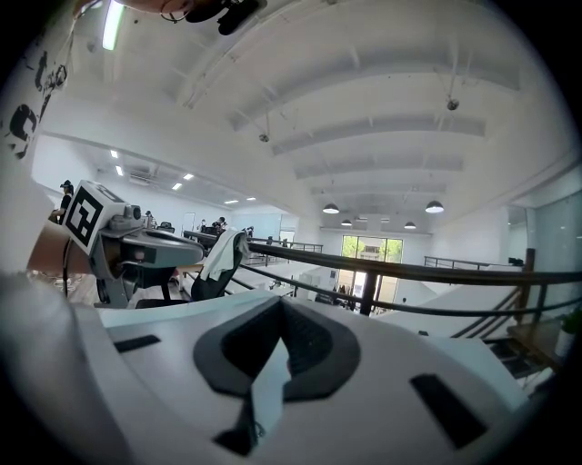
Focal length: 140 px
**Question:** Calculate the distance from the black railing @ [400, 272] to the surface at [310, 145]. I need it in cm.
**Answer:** 386.0 cm

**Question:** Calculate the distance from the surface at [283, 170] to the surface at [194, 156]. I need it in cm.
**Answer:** 295.0 cm

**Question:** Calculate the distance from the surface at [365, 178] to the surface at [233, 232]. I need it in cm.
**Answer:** 508.4 cm

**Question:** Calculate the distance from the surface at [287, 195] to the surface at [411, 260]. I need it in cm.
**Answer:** 578.1 cm

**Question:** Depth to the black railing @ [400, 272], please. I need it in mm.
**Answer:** 570 mm

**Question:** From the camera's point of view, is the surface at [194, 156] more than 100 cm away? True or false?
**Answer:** true

